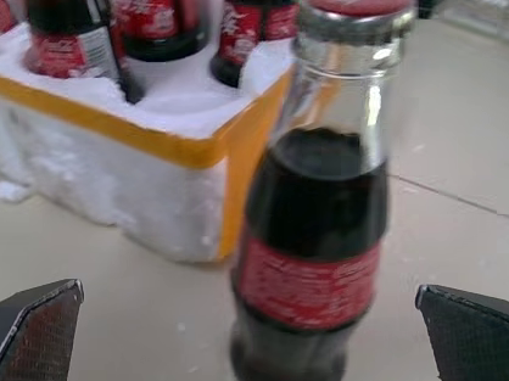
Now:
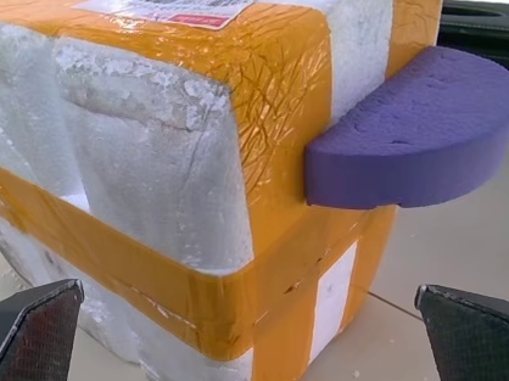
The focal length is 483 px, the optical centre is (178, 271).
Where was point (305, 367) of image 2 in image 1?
hidden
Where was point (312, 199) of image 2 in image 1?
moved
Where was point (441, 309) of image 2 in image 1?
on the gripper
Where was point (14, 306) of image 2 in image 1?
on the gripper
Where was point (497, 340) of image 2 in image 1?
on the gripper
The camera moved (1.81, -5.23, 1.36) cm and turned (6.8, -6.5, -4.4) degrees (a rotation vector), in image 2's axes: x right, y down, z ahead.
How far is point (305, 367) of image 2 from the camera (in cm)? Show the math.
In image 1: hidden, so can't triangulate
Estimated depth ~ 26.6 cm
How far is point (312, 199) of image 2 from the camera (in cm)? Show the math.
In image 1: it moved, so can't triangulate
Estimated depth ~ 15.0 cm
